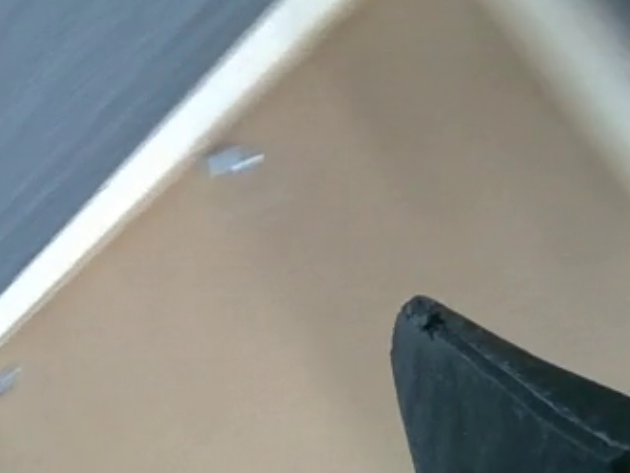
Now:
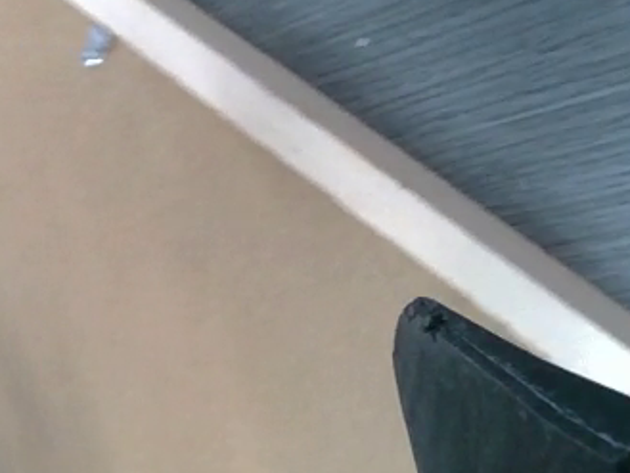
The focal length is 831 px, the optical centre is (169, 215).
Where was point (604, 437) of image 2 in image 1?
on the gripper
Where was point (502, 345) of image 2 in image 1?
on the gripper
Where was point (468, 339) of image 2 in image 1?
on the gripper
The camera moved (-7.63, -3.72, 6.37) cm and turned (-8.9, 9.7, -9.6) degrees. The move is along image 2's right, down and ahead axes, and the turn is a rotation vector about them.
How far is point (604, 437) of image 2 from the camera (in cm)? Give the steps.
Match in image 1: it moves with the camera, so can't triangulate
Estimated depth ≈ 8.3 cm
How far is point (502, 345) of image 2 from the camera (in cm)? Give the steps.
Match in image 1: it moves with the camera, so can't triangulate
Estimated depth ≈ 11.4 cm
